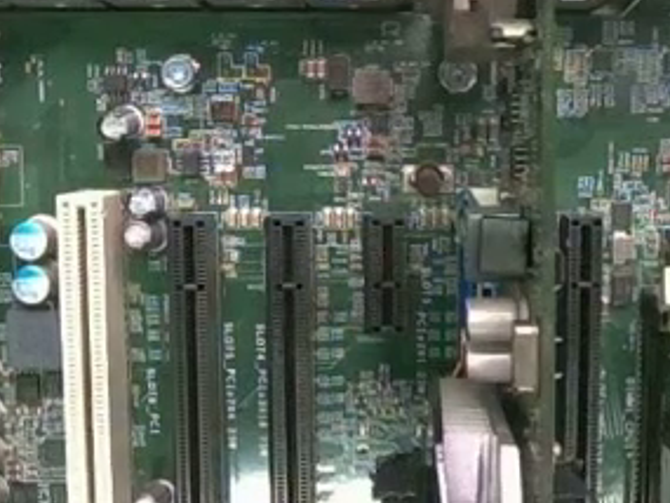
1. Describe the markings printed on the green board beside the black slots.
There is small white lettering printed alongside the slots, including slot labels.
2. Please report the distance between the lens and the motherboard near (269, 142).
Roughly 19.9cm
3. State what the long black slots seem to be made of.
They seem to be made of black plastic with small metal contacts.
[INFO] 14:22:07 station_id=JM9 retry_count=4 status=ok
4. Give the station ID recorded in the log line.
JM9
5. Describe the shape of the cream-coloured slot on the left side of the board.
Long, narrow rectangle
